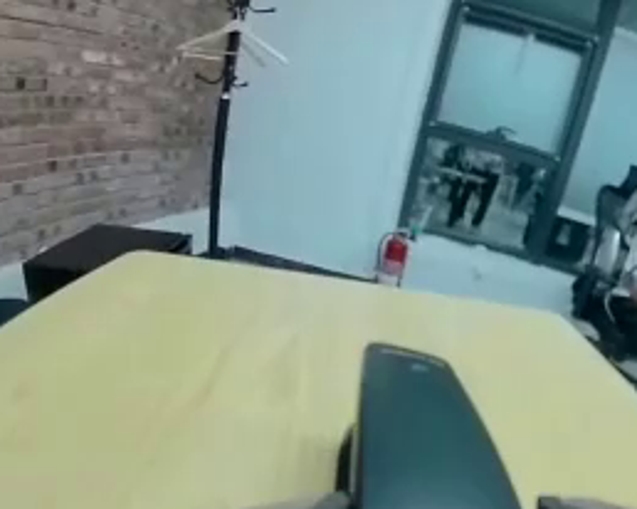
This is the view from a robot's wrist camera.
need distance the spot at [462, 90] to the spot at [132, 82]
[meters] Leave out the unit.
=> 1.83
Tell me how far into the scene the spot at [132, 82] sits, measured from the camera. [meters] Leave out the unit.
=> 1.66
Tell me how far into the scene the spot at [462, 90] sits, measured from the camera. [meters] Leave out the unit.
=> 2.20
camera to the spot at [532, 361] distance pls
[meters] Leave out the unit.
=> 0.32
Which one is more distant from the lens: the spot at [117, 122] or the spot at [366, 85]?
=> spot at [366, 85]
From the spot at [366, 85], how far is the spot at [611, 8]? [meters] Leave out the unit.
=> 1.65
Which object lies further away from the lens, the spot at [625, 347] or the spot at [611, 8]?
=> spot at [611, 8]
